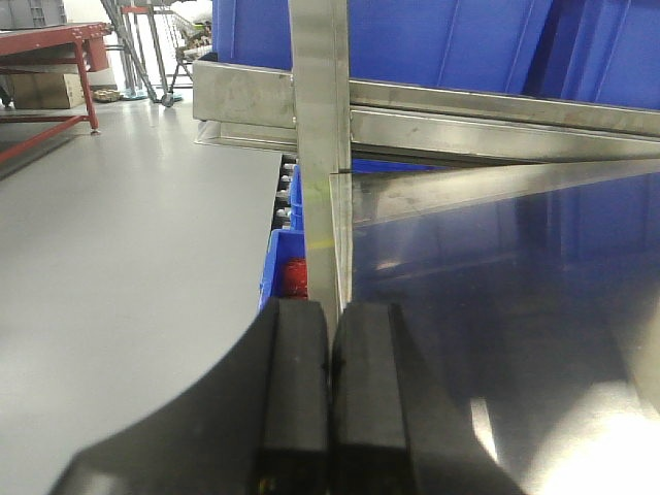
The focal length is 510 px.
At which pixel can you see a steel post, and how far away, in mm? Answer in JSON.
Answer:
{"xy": [321, 124], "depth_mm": 591}

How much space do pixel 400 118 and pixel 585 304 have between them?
0.321 meters

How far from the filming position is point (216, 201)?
2.192 metres

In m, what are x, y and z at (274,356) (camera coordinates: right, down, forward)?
(-0.008, 0.024, 0.092)

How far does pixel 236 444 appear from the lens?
0.221 ft

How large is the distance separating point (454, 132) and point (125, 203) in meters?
1.850

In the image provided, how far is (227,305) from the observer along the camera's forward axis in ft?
5.139

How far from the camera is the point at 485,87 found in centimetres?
72.4

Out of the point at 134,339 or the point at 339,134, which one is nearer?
the point at 339,134

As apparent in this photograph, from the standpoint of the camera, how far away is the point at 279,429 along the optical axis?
7.4 centimetres

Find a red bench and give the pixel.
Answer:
(51,42)

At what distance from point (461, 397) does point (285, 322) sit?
20.2cm

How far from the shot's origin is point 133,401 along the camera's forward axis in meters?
1.231

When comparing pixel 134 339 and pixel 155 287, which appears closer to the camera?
pixel 134 339

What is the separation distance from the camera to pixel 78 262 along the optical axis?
1.703 meters

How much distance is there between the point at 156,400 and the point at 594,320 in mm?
1196

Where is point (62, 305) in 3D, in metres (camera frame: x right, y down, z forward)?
(-0.728, 0.231, 1.459)

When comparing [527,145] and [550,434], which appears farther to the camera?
[527,145]

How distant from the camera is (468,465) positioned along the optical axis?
2.60 inches
